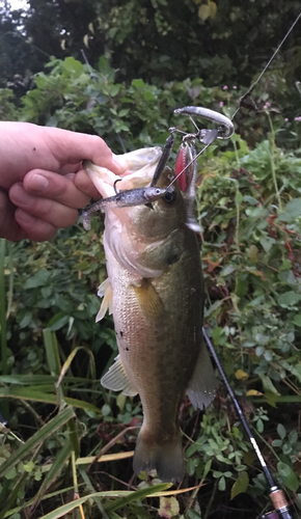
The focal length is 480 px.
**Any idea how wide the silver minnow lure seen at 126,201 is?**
1.2 cm

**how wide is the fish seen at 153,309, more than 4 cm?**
yep

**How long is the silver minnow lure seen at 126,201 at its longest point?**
7.0 cm

